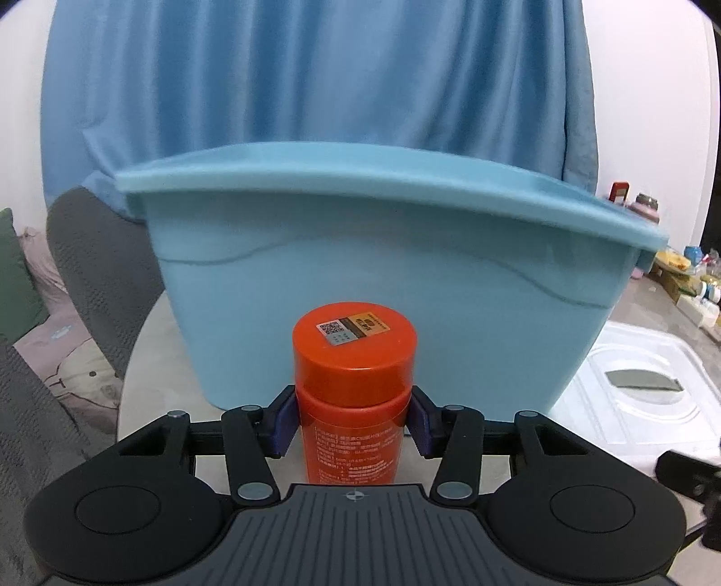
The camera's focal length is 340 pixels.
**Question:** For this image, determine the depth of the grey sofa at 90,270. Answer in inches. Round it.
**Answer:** About 19 inches

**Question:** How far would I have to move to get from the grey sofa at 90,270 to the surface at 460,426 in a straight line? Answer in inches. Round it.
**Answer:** About 27 inches

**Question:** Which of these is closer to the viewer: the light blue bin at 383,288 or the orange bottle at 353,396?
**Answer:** The orange bottle

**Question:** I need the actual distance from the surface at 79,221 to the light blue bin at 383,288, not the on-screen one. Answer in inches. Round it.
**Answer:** About 26 inches

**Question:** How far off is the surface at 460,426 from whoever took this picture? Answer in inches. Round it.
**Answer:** About 4 inches

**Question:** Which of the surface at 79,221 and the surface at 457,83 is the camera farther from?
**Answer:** The surface at 457,83

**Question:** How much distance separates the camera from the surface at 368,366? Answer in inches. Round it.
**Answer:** About 4 inches

